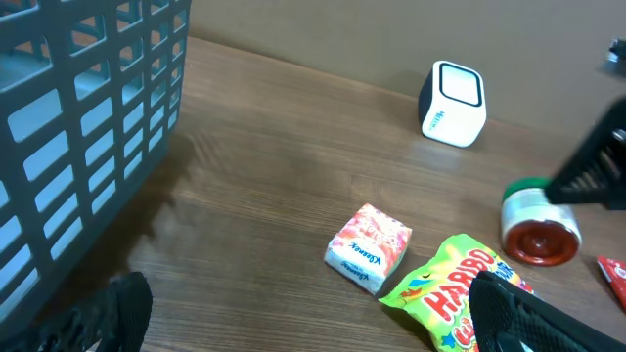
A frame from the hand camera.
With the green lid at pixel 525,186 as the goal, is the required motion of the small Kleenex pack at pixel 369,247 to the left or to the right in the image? right
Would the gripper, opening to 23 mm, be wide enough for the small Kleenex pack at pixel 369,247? no
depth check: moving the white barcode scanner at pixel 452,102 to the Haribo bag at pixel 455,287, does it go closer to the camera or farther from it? closer
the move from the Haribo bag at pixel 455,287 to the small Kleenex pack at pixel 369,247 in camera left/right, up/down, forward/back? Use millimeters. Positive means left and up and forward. (69, 31, 9)
